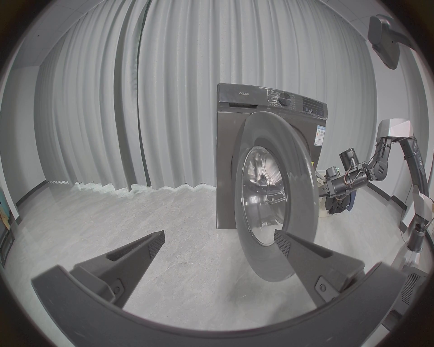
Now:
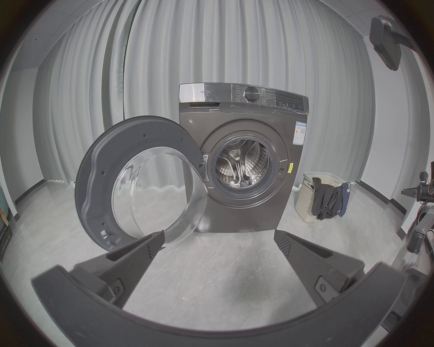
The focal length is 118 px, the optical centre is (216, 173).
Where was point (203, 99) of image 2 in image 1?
[243, 100]
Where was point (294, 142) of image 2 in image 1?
[315, 143]
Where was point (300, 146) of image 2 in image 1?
[319, 146]
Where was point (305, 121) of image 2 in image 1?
[324, 125]
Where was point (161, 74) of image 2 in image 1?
[179, 72]
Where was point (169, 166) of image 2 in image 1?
[185, 165]
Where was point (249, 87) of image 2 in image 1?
[282, 93]
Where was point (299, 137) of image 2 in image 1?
[319, 139]
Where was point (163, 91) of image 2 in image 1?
[181, 90]
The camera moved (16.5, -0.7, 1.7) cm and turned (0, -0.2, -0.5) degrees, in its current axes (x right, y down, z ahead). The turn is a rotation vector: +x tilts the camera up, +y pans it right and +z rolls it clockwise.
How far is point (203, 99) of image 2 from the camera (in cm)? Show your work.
In image 1: (243, 100)
Lens distortion: too large to triangulate
Estimated depth ≈ 41.5 cm
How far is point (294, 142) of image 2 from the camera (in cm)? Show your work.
In image 1: (315, 143)
Lens distortion: too large to triangulate
Estimated depth ≈ 48.9 cm
